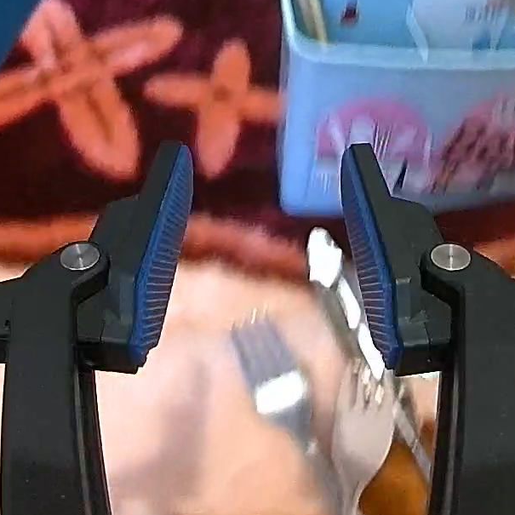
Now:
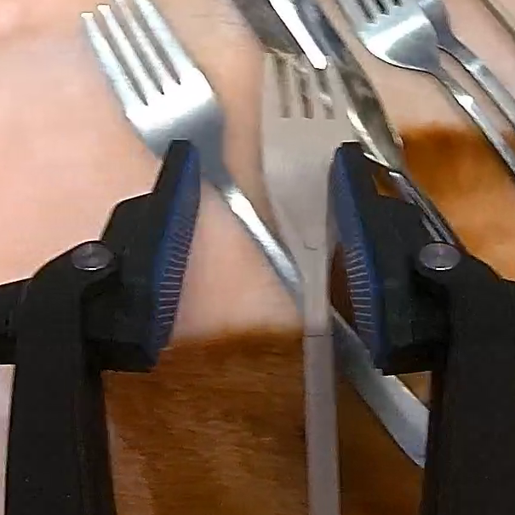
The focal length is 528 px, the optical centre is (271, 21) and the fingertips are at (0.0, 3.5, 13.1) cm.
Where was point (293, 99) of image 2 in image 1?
[358, 398]
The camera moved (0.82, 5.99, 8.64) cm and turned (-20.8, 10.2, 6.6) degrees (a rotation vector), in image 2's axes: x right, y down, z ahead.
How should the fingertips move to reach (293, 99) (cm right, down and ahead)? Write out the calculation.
Same point in image 1: (358, 398)
Lens distortion: too large to triangulate
Depth ≈ 14.1 cm
Right of the camera = (x - centre x) · depth / focal length = (293 - 271) · 14.1 / 528 = 0.6 cm
Down from the camera = (y - centre y) · depth / focal length = (99 - 21) · 14.1 / 528 = 2.1 cm
From the fingertips = (right, down, depth) - fingertips = (0.6, 2.1, 14.1) - (0.0, 3.5, 13.1) = (0.6, -1.4, 1.0) cm
Between the fingers? maybe
